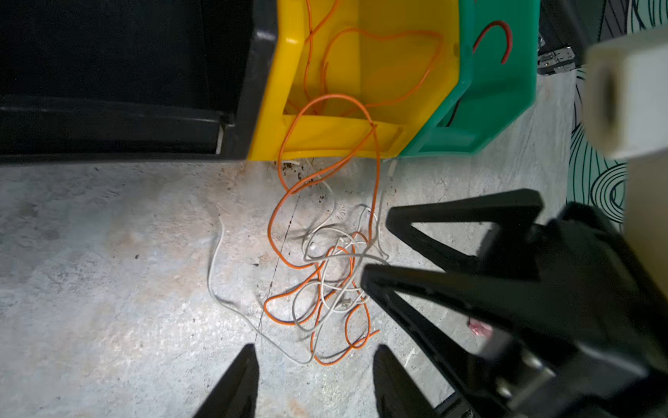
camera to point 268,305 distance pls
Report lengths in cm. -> 18.7 centimeters
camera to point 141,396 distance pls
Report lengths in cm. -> 14.3 centimeters
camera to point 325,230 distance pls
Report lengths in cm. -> 21.2 centimeters
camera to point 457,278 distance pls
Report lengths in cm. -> 11.2 centimeters
